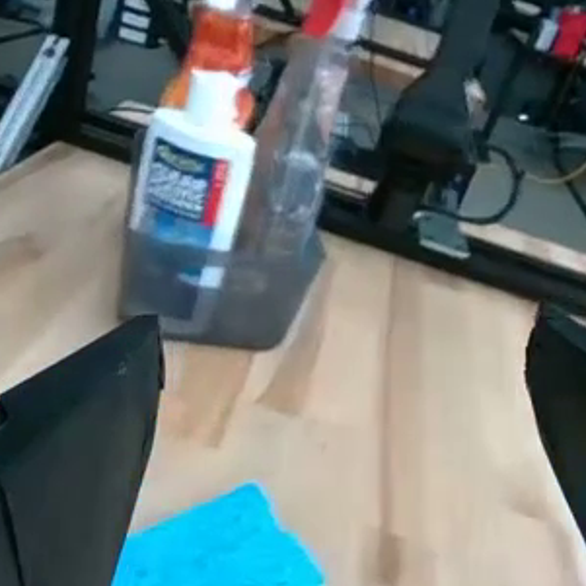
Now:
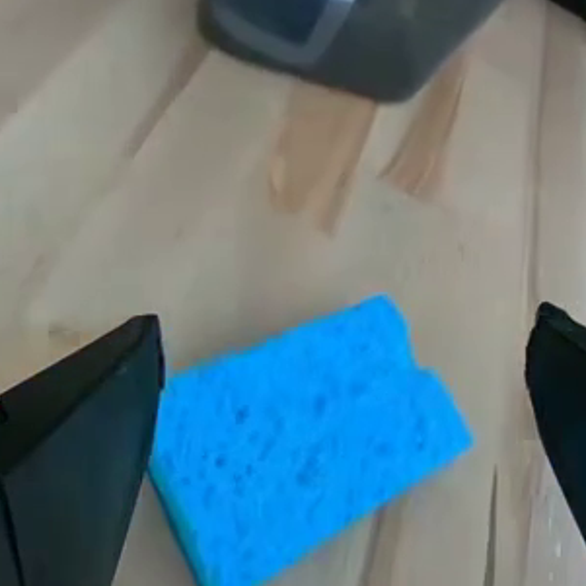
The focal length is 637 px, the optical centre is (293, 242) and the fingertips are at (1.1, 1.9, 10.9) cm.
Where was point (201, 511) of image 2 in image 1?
out of view
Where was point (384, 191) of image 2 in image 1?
[260, 413]
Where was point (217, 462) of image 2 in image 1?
out of view
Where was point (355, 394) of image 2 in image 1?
[228, 552]
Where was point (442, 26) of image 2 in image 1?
[287, 294]
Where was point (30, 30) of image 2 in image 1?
out of view
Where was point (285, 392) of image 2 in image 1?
[175, 555]
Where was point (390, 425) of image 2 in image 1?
[255, 572]
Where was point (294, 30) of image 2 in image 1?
[182, 312]
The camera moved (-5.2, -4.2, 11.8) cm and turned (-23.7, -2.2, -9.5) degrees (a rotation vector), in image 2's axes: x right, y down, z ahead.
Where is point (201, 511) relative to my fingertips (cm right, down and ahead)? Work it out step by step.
Same point in image 1: out of view, so can't triangulate
Depth ≈ 17.6 cm
Right of the camera = (x - centre x) · depth / focal length = (201 - 293) · 17.6 / 637 = -2.5 cm
Down from the camera = (y - centre y) · depth / focal length = (511 - 242) · 17.6 / 637 = 7.4 cm
Offset = (right, down, depth) - fingertips = (-2.5, 7.4, 17.6) - (1.1, 1.9, 10.9) = (-3.6, 5.5, 6.7) cm
Between the fingers? no
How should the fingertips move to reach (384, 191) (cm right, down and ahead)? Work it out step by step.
Same point in image 1: (260, 413)
Lens distortion: small
With the camera's turn undone = (260, 413) rotated by (23.7, 2.2, 9.5) degrees = (280, 140)
Parallax in x = 280 - 384 = -104 px
Pixels from centre = 280 - 293 = -13 px
Depth = (focal length · move right - pixels from centre · move ahead) / parallax = (637 · (-5.2) - (-13) · 11.8) / (-104) = (-3312.4 - (-153.4)) / (-104) = -3159 / (-104) = 30.4 cm
Right of the camera = (x - centre x) · depth / focal length = (384 - 293) · 30.4 / 637 = 4.3 cm
Down from the camera = (y - centre y) · depth / focal length = (191 - 242) · 30.4 / 637 = -2.4 cm
Offset = (right, down, depth) - fingertips = (4.3, -2.4, 30.4) - (1.1, 1.9, 10.9) = (3.2, -4.3, 19.5) cm
Between the fingers? no
